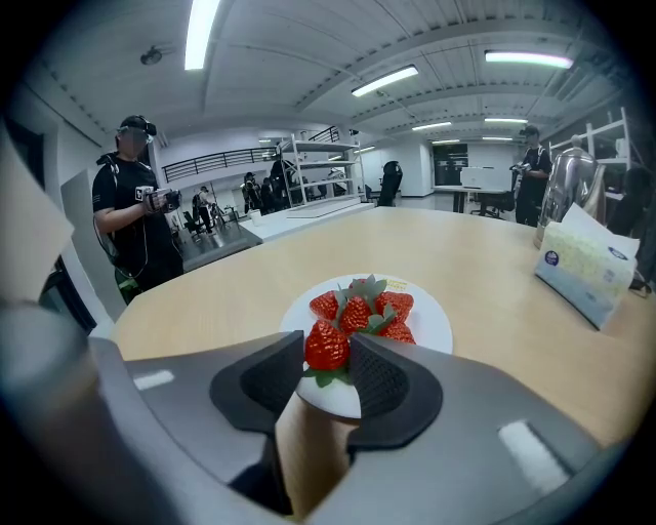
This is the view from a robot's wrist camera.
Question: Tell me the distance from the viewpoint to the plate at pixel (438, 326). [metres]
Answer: 0.104

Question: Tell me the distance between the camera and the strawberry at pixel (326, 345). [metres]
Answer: 0.095

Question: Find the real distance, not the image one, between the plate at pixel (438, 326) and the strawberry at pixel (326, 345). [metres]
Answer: 0.090

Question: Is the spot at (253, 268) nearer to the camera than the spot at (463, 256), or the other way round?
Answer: spot at (463, 256)

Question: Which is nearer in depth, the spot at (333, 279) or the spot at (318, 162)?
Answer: spot at (333, 279)

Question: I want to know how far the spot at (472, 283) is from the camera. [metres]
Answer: 0.148

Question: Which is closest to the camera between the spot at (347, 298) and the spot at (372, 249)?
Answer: spot at (347, 298)

